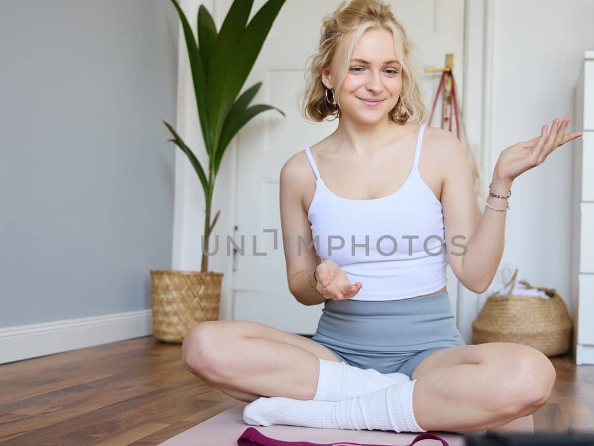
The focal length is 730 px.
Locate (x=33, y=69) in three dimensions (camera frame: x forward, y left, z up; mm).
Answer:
(2568, 900, 526)

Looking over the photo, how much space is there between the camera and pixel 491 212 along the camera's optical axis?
4.74ft

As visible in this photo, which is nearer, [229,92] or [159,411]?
[159,411]

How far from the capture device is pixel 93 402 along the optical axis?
182cm

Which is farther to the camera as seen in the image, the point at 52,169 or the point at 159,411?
the point at 52,169

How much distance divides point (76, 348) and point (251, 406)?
1.53 metres

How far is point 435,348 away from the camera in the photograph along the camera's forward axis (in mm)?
1579

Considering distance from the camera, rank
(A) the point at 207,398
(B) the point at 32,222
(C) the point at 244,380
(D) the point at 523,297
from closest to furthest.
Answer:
(C) the point at 244,380
(A) the point at 207,398
(B) the point at 32,222
(D) the point at 523,297

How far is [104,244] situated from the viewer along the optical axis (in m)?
3.03

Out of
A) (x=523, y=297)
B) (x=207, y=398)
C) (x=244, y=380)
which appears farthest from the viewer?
(x=523, y=297)

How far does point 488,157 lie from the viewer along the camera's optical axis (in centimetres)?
345

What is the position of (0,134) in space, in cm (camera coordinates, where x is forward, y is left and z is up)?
(240, 95, 28)

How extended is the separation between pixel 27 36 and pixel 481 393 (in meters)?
1.97

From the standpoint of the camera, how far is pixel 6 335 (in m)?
2.43

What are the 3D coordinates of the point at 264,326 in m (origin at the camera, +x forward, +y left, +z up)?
(1.64, 0.07, -0.23)

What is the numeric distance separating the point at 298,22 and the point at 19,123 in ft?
5.61

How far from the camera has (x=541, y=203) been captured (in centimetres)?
341

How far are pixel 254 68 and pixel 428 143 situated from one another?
7.50 ft

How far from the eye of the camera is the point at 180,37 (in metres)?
3.73

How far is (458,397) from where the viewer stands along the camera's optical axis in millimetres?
1341

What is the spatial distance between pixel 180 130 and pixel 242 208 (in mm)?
505

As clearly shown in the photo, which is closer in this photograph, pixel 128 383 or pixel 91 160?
pixel 128 383

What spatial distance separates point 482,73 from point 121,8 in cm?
167
